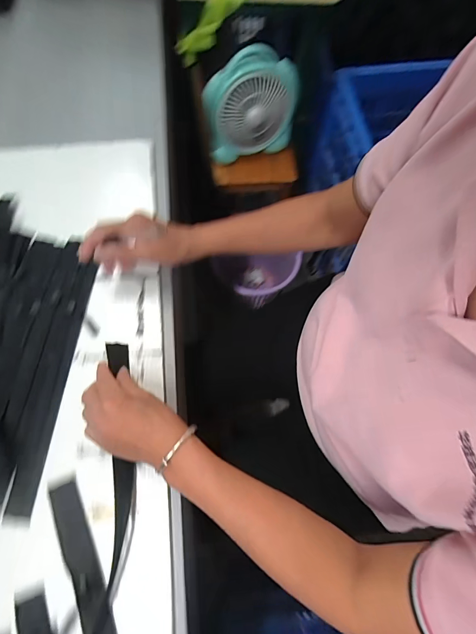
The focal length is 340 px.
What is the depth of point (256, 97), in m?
0.827
